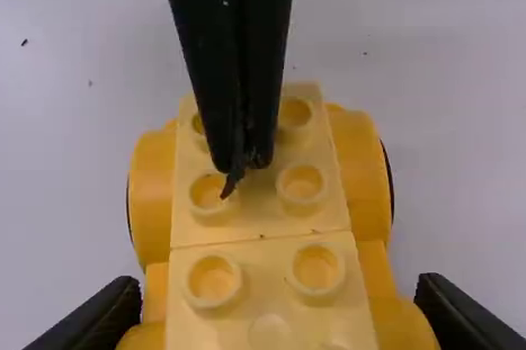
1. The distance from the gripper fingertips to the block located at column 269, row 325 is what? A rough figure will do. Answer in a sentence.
Distance from the claw tips to the block located at column 269, row 325 is estimated at 3 cm.
